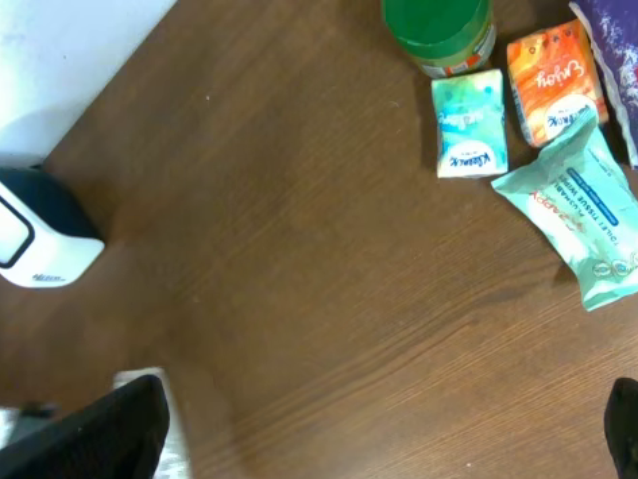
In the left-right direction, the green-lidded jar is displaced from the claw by 3.7 cm to the right.
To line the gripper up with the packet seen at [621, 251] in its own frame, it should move 15.8 cm to the right and 5.5 cm down.
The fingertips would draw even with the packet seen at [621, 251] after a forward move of 19.0 cm.
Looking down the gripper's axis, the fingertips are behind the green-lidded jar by 22.7 cm.
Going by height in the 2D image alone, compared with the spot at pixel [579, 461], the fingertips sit higher.
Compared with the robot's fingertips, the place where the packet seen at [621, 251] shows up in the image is higher.
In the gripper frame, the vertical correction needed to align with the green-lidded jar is 7.7 cm up.
